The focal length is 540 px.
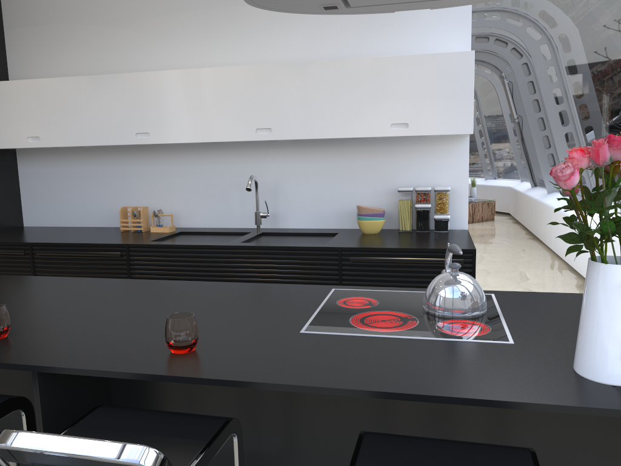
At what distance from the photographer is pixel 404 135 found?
11.6 ft

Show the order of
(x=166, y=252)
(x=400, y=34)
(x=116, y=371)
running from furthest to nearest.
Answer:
(x=400, y=34)
(x=166, y=252)
(x=116, y=371)

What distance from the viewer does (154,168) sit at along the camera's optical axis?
4.35 metres

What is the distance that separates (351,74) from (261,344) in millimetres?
2428

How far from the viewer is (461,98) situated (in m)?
3.42

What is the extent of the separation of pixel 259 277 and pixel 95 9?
262cm

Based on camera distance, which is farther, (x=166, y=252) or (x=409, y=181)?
(x=409, y=181)

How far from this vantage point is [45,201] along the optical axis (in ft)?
15.2

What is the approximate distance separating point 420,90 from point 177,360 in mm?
2590

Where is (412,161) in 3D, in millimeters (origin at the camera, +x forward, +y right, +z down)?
(3881, 737, -519)

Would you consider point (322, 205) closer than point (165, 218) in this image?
Yes

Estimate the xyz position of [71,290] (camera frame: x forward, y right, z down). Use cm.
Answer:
(233, -103, 25)

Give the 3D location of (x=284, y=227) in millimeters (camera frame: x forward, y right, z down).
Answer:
(4171, -200, -40)

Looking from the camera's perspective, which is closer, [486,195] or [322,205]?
[322,205]

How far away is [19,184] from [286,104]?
8.49 feet

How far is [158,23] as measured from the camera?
4.16 meters

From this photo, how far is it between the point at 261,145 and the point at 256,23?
2.93 feet

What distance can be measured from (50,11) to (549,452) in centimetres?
465

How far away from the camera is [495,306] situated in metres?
1.93

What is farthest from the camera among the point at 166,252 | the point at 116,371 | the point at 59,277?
the point at 166,252

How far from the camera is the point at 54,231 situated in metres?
4.31

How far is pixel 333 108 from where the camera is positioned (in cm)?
361

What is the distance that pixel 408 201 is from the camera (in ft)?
12.4
